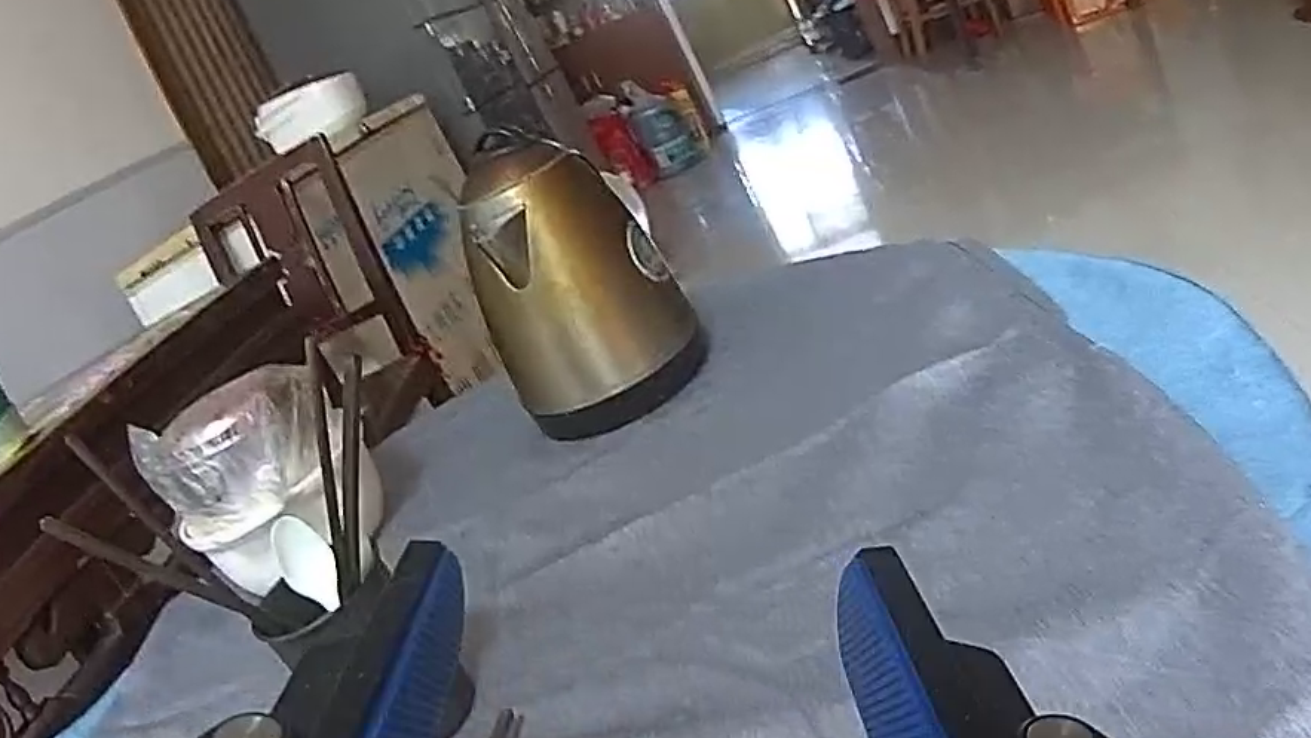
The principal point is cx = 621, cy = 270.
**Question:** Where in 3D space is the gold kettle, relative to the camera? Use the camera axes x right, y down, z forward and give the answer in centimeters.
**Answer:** (-3.6, -0.4, 66.7)

